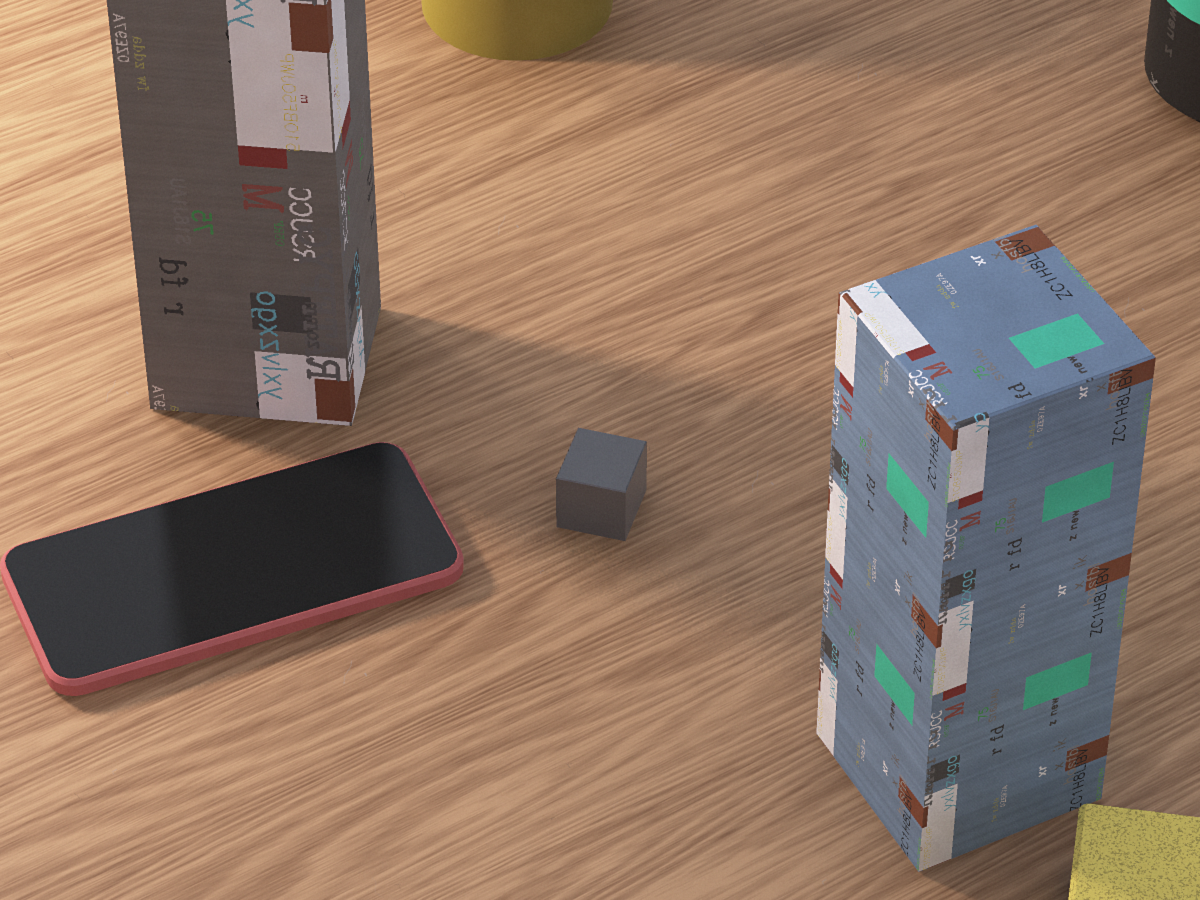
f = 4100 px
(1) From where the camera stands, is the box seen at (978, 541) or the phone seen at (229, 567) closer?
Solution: The box.
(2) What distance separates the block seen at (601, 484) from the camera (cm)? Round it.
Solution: Roughly 144 centimetres.
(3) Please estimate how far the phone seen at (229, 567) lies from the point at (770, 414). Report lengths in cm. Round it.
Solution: Roughly 21 centimetres.
